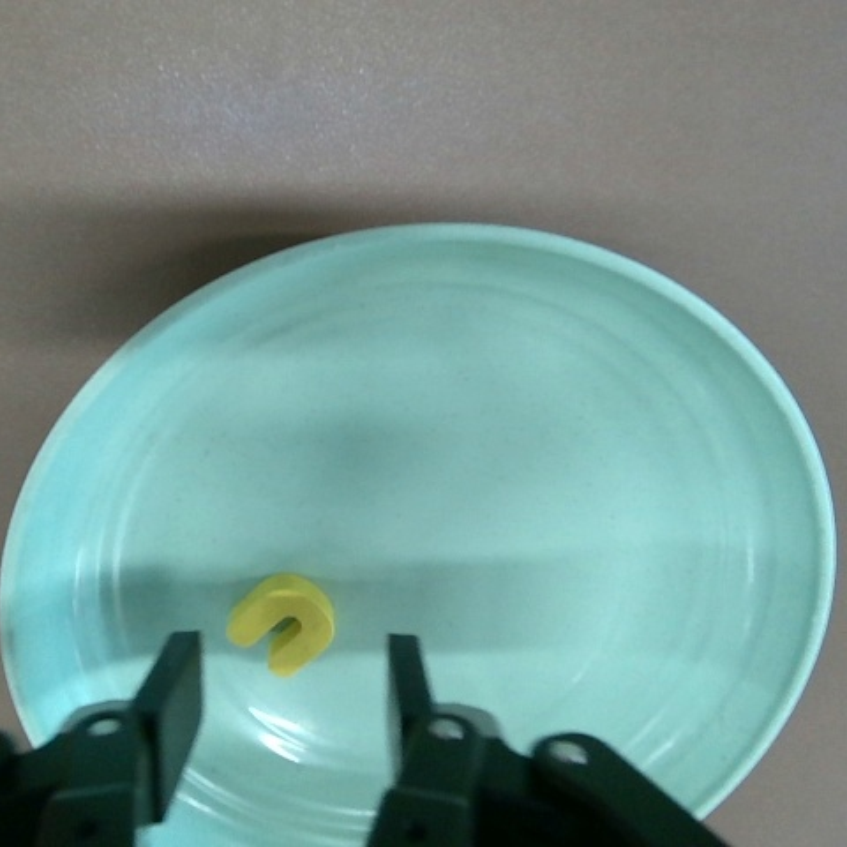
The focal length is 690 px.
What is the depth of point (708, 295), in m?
0.16
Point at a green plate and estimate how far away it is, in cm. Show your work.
Location: (569, 459)
Opposite edges: (2, 567), (830, 499)
Size in pixels = √((830 - 2)² + (567 - 499)²) = 831 px
Actual size ≈ 18.8 cm
Depth = focal length × actual size / size in pixels = 690 × 18.8 / 831 = 15.6 cm
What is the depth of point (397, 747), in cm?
12.7
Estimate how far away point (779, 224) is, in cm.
15.9
